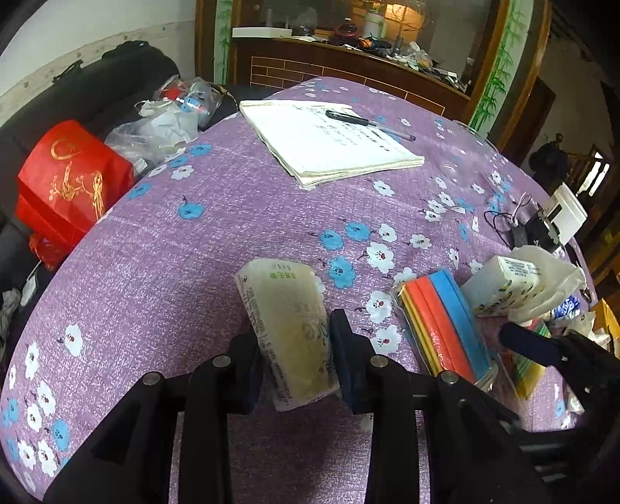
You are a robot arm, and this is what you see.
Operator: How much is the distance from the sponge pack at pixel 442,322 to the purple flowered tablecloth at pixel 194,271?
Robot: approx 147 mm
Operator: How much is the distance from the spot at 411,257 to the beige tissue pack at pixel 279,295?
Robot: approx 110 mm
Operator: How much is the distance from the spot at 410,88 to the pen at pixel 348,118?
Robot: approx 809 mm
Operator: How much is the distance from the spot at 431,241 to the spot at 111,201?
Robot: approx 577 mm
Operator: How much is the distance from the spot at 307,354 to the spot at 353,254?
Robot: approx 82 mm
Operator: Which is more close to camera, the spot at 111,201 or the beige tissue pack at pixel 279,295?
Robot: It's the beige tissue pack at pixel 279,295.
